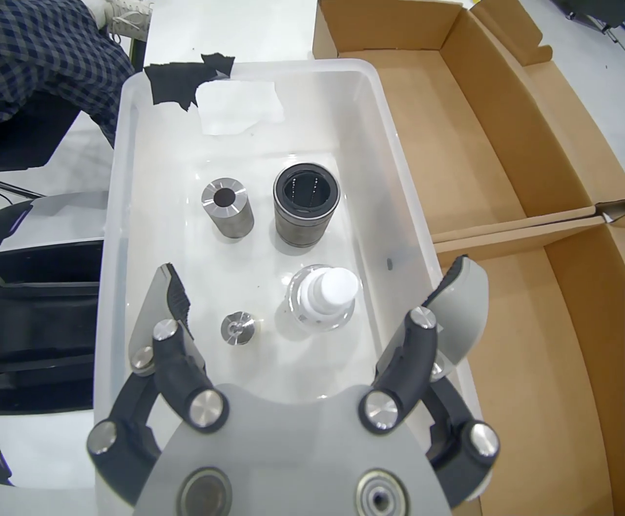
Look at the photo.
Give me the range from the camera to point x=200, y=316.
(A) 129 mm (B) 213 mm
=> B
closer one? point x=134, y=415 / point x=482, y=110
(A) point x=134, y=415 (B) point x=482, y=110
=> A
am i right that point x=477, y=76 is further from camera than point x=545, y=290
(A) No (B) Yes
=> B
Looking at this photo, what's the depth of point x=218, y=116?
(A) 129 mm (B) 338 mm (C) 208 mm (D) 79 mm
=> C
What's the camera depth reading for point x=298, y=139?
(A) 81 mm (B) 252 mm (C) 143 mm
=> B
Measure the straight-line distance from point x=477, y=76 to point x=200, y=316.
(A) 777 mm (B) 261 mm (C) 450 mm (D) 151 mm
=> C
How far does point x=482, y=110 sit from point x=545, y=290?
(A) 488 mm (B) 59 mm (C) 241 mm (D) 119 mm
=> C
